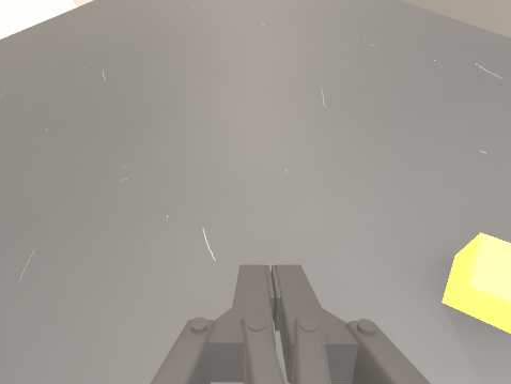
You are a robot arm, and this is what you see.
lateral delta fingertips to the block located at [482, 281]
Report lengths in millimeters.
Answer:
71 mm right to line up with the block located at [482, 281].
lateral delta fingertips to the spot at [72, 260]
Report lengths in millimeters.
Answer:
104 mm left to line up with the spot at [72, 260].
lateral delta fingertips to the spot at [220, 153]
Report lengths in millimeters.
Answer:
25 mm left to line up with the spot at [220, 153].
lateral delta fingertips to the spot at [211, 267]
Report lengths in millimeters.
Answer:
26 mm left to line up with the spot at [211, 267].
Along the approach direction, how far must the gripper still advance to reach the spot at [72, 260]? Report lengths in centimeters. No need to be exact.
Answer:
Approx. 4 cm.
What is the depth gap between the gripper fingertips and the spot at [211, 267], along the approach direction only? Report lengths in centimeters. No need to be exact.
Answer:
3 cm along the approach axis.
